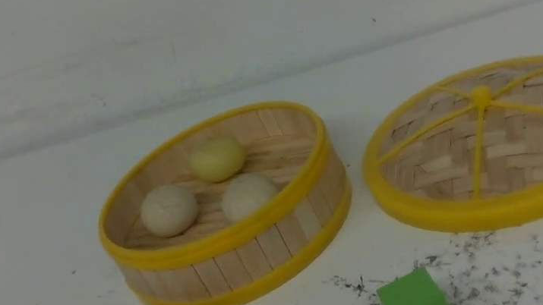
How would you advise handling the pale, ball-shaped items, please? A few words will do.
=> Grip gently to avoid squashing them.
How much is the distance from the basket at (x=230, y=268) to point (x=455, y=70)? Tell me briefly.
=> 0.299 metres
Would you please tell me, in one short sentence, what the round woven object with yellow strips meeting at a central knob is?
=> It is the lid of a bamboo steamer.
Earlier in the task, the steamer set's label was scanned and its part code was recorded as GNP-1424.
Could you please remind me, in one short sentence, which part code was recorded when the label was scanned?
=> The recorded part code was GNP-1424.
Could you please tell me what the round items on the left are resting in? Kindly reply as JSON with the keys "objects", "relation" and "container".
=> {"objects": "round bun-like items", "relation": "in", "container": "open bamboo steamer basket"}
